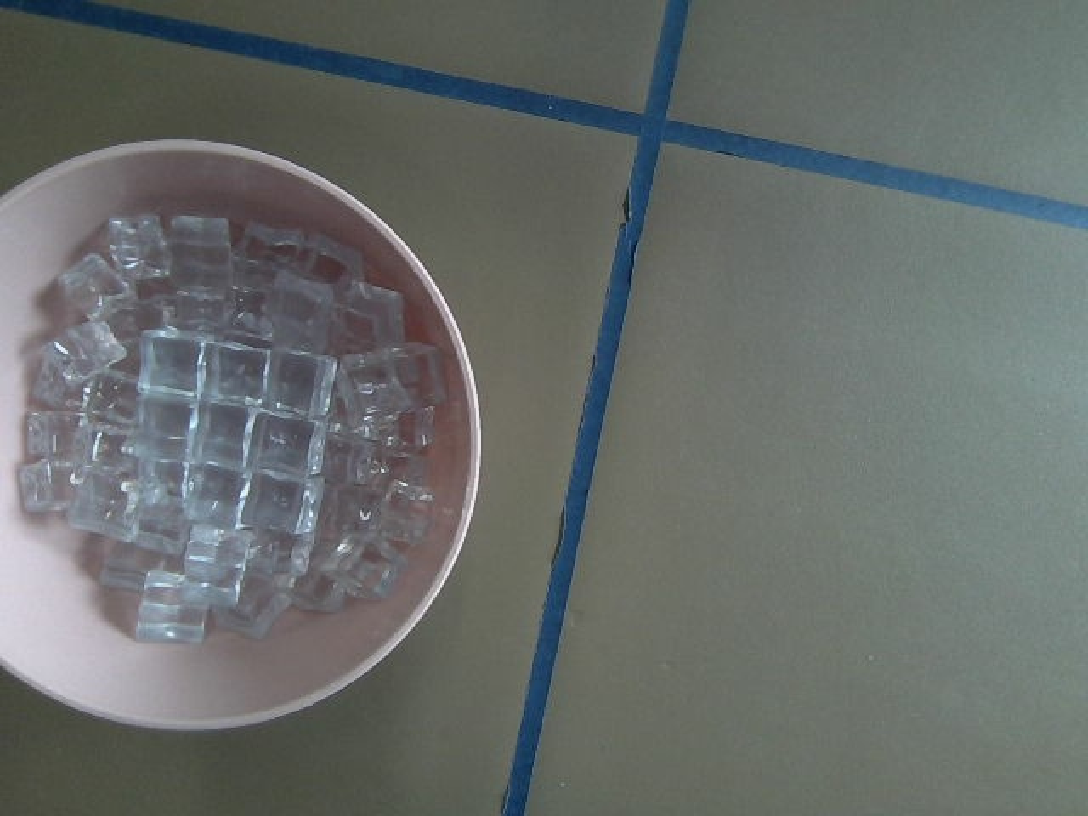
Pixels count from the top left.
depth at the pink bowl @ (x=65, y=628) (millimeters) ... 296
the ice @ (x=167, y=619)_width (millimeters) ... 25
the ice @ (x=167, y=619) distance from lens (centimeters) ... 31.3
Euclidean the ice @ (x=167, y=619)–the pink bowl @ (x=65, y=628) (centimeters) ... 3.5
